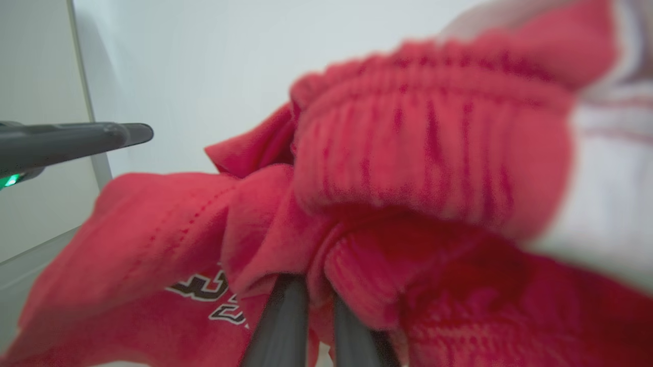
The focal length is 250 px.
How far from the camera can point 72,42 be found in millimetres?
619

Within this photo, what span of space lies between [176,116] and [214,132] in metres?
0.135

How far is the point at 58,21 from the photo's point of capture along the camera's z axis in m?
0.577

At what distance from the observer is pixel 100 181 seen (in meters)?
0.756

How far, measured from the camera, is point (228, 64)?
0.637 m

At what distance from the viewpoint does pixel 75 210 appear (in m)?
0.718

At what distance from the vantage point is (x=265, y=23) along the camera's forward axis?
0.574 metres

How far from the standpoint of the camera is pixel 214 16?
1.983ft

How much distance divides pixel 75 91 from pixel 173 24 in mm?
328

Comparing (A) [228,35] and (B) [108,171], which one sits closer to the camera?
(A) [228,35]

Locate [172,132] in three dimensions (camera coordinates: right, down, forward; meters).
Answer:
(-0.473, -0.158, 0.769)

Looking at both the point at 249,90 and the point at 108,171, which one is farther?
the point at 108,171

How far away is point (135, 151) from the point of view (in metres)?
0.845

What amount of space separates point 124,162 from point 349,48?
88.3 centimetres

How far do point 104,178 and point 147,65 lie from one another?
375mm

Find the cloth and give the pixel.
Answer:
[408,178]

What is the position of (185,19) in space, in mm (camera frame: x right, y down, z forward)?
(-360, -425, 628)
